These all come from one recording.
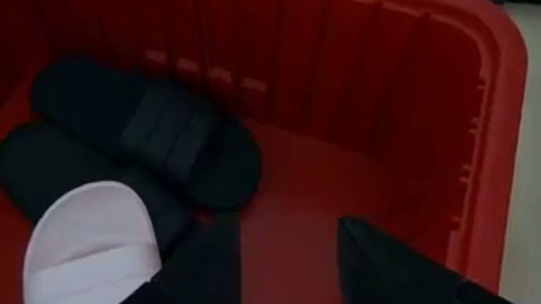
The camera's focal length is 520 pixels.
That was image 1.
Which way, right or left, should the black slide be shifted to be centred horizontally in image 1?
right

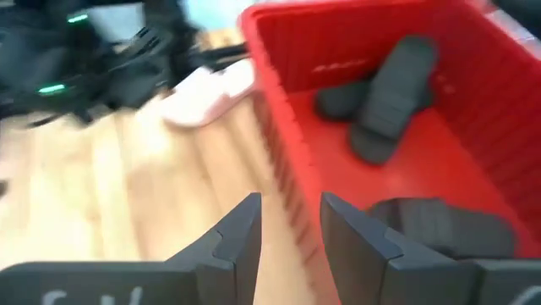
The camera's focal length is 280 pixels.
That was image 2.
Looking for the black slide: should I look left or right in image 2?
right

